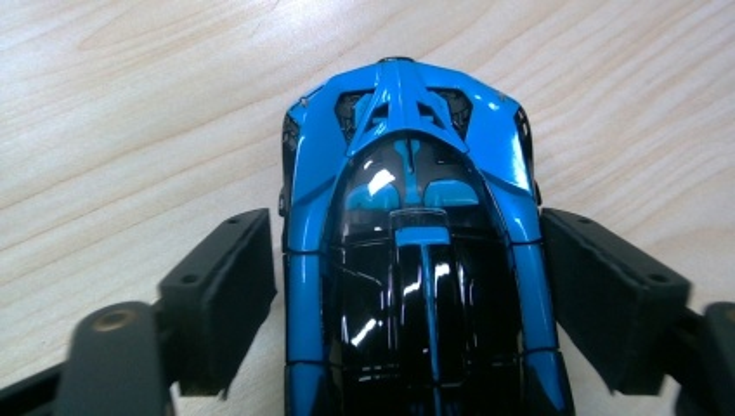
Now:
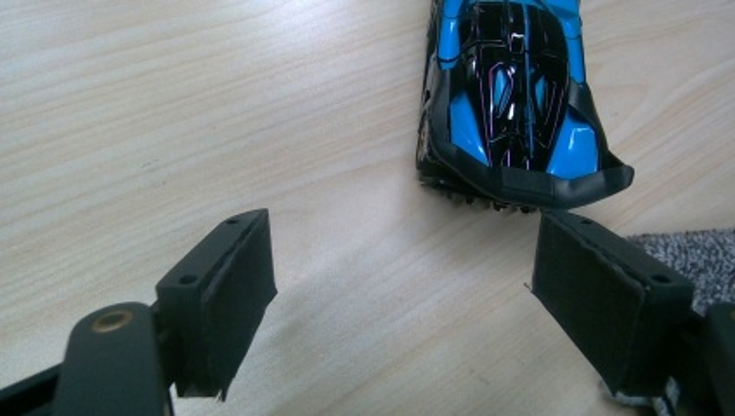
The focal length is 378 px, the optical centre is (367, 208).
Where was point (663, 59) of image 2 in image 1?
out of view
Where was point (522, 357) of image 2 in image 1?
out of view
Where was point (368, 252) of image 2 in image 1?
out of view
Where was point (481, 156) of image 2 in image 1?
out of view
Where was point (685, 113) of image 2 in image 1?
out of view
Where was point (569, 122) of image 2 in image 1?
out of view
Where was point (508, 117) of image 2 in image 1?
out of view
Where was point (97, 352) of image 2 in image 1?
on the gripper
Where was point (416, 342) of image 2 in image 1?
out of view
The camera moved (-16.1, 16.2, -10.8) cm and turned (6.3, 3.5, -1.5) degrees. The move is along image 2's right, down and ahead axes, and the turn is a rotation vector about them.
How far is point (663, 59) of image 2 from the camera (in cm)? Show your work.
In image 1: out of view, so can't triangulate
Depth by eye: about 19.3 cm
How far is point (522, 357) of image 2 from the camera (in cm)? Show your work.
In image 1: out of view, so can't triangulate
Depth by eye: about 12.7 cm
